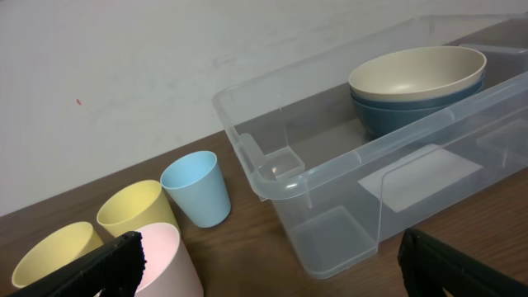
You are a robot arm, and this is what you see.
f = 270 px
1. Relative move from jaws to the pink cup at [169, 280]? In meters, please. Reply in plain English.
To get to the pink cup at [169, 280]: 0.078 m left, 0.119 m down and 0.077 m forward.
2. How far forward along the approach axis does the yellow cup at [149, 207] sit relative to the gripper's fingertips? In meters, please. Tell me briefly.
0.168 m more.
3. Would the gripper still be short of the blue-grey bowl at [446, 98] after advancing 0.44 m in the direction it points?
no
4. Must the end effector translate rightward to align with the yellow cup at [149, 207]?
no
5. The blue-grey bowl at [446, 98]: left or right of the hand? Tell me briefly.
Right, no doubt.
